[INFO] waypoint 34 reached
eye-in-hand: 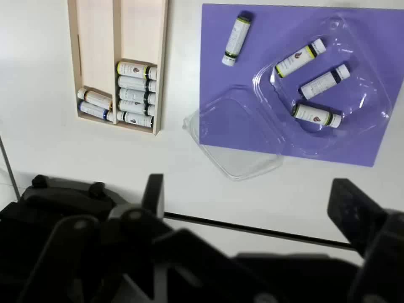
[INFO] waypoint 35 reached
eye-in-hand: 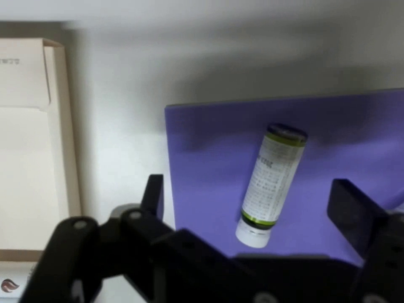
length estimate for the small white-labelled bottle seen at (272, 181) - 8.4 cm
